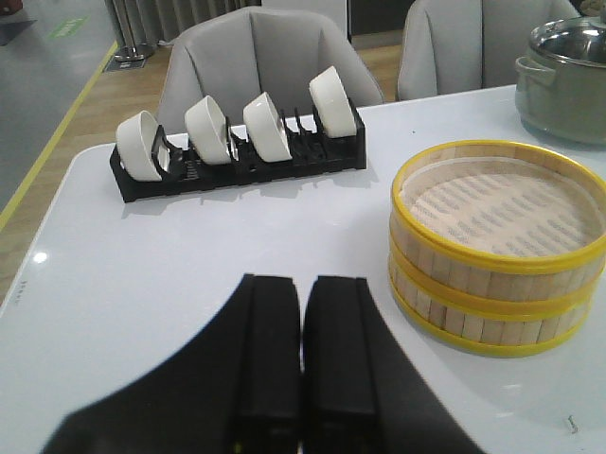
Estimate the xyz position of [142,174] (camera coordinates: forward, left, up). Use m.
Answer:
(0.730, 0.253, 0.050)

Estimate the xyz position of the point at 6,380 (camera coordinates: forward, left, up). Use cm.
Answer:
(50.0, 31.9, -18.7)

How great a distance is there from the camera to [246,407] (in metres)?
0.072

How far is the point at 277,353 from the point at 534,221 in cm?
47.7

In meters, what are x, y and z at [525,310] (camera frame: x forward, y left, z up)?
(0.433, -0.205, -0.097)

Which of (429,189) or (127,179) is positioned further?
(127,179)

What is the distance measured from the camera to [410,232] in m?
0.461

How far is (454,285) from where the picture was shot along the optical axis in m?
0.444

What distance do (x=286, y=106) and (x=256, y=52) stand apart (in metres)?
0.135

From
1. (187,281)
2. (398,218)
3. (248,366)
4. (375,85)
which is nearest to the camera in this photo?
(248,366)

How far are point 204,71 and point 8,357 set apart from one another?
0.681 metres

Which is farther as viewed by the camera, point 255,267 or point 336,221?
point 336,221

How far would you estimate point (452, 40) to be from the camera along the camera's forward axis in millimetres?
1079

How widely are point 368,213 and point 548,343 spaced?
0.951 ft

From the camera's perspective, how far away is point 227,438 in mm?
62

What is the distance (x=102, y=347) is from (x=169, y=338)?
0.247 ft

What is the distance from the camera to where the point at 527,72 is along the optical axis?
0.748 m

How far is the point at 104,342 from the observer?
529 mm

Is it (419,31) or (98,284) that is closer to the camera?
(98,284)

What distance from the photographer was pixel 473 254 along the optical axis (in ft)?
1.349

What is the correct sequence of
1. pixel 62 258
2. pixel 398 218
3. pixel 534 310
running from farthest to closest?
pixel 62 258 > pixel 398 218 > pixel 534 310

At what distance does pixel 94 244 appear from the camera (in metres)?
0.675

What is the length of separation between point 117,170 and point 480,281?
21.69 inches
